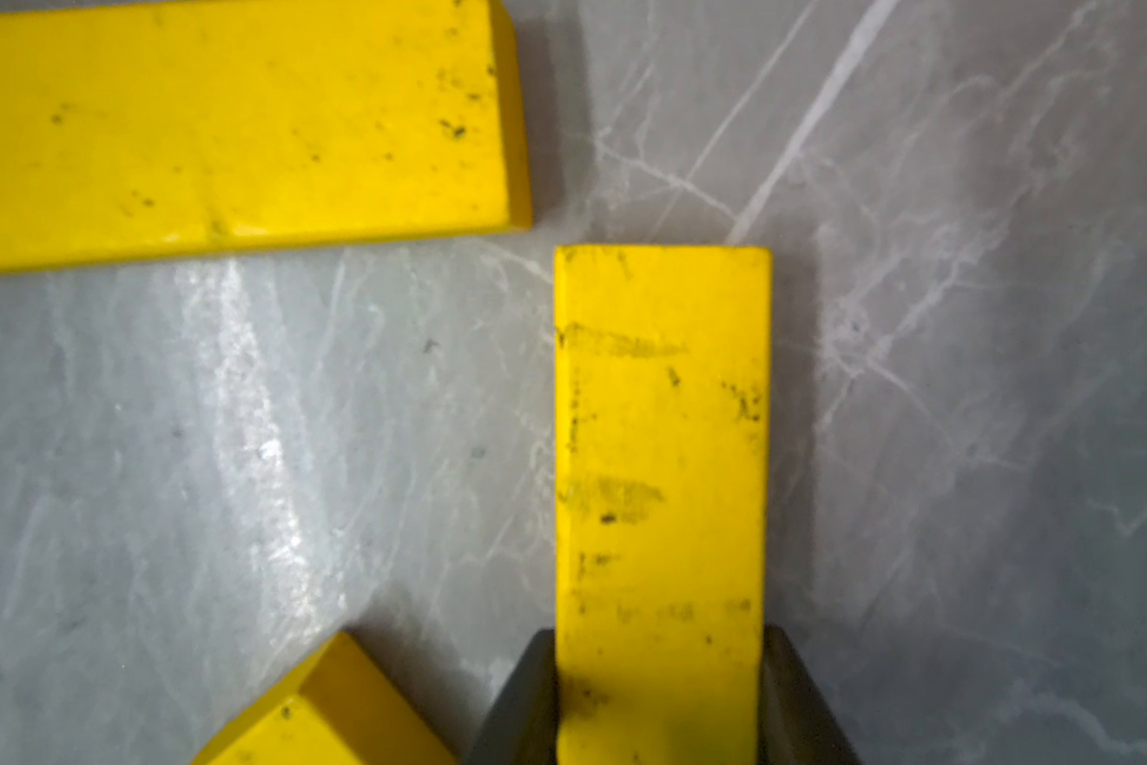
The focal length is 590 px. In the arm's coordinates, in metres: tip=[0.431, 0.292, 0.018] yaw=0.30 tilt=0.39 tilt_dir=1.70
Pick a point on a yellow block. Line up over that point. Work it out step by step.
Yellow block: at (106, 134)
Going straight down, the gripper lands at: (662, 660)
Gap right in the picture ~ -0.072 m
Gap up in the picture ~ 0.075 m
Picture right, in the arm's axes = (cos(yaw), sin(yaw)) = (cos(0.30), sin(0.30)) = (0.955, 0.296)
Picture up, in the arm's axes = (-sin(yaw), cos(yaw)) = (-0.296, 0.955)
Move = gap right * picture right + gap up * picture up = -0.072 * (0.955, 0.296) + 0.075 * (-0.296, 0.955) = (-0.091, 0.050) m
Target = tip + move = (0.431, 0.292) + (-0.091, 0.050) = (0.340, 0.342) m
Distance to move = sqrt((-0.091)**2 + 0.050**2) = 0.104 m
Already lined up (within 0.02 m)? 0.104 >= 0.02, so no
